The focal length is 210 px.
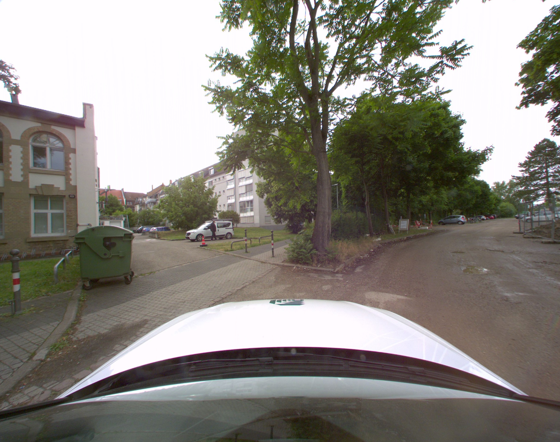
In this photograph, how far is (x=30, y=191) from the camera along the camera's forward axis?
36.3 feet

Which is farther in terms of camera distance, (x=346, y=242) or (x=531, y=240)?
(x=531, y=240)

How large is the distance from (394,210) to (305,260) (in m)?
23.8

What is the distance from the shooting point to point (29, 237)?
11003 mm

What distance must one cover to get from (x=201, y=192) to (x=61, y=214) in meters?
18.3

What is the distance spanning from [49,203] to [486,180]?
8583 centimetres

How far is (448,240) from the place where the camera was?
11.6 metres

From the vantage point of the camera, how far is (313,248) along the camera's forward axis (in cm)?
688

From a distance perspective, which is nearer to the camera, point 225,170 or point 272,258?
point 272,258

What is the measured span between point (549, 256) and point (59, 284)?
44.8ft

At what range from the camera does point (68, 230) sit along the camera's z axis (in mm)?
11972

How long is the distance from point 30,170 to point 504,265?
2066 centimetres

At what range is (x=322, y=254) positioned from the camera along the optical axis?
6.68 metres

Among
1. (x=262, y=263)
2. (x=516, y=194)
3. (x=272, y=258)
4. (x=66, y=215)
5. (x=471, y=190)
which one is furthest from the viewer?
(x=516, y=194)

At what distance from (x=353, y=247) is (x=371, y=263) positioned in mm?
1315

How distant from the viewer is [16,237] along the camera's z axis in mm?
10708

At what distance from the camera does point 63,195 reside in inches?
467

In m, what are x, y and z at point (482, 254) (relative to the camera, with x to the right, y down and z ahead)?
(6.99, 1.20, 7.36)

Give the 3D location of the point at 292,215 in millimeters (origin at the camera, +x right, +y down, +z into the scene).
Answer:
(1054, -482, 25161)

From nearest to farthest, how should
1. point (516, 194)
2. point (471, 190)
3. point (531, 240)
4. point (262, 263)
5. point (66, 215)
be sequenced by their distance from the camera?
point (262, 263), point (531, 240), point (66, 215), point (471, 190), point (516, 194)

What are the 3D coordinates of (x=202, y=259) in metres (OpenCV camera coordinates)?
(-3.24, 1.58, 8.38)

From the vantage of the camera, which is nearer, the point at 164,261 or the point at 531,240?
the point at 164,261

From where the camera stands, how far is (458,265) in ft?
19.8
